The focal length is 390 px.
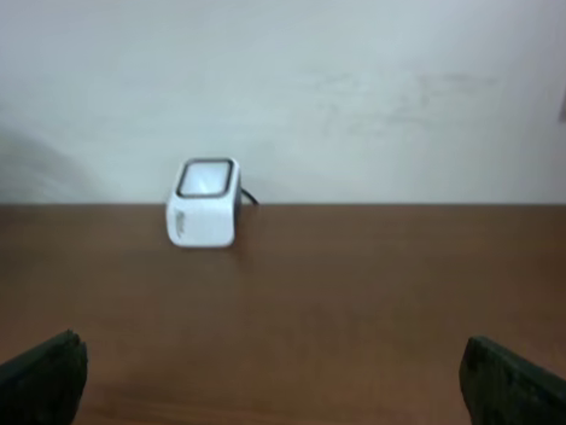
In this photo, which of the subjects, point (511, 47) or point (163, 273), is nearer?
point (163, 273)

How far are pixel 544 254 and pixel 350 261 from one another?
23.6 centimetres

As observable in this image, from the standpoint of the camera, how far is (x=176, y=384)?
0.324 meters

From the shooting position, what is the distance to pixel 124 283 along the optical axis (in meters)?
0.458

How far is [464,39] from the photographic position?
0.526m

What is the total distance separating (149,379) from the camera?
12.96 inches

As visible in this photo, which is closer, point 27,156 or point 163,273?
point 163,273

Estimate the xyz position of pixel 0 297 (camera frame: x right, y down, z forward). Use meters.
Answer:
(-0.328, 0.099, 0.442)

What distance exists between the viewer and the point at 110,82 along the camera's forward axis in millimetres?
599

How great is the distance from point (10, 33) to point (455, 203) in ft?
2.418

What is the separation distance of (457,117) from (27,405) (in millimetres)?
608

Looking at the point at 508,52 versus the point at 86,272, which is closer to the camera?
the point at 86,272

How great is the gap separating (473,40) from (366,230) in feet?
0.953

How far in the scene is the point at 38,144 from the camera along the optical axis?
653 millimetres

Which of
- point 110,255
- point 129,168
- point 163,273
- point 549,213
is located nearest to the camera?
point 163,273

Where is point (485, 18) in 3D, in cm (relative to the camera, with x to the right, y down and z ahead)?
(26.5, -25.3, 51.3)

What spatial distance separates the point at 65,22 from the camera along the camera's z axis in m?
0.566

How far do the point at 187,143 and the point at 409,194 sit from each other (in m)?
0.366

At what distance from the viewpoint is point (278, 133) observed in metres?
0.609

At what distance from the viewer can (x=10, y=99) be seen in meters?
0.625

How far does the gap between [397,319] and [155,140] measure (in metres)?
0.461

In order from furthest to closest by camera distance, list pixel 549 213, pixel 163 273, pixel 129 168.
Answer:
pixel 129 168
pixel 549 213
pixel 163 273

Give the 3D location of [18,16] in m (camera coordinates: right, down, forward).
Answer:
(-0.397, -0.294, 0.569)
